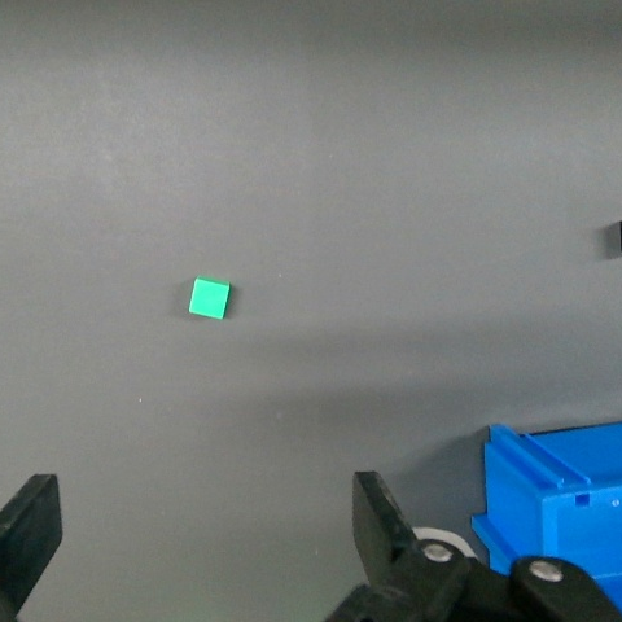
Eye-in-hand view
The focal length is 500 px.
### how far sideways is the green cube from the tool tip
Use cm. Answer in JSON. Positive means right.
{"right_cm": -2.4}

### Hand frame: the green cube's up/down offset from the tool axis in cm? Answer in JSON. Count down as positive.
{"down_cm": -4.6}

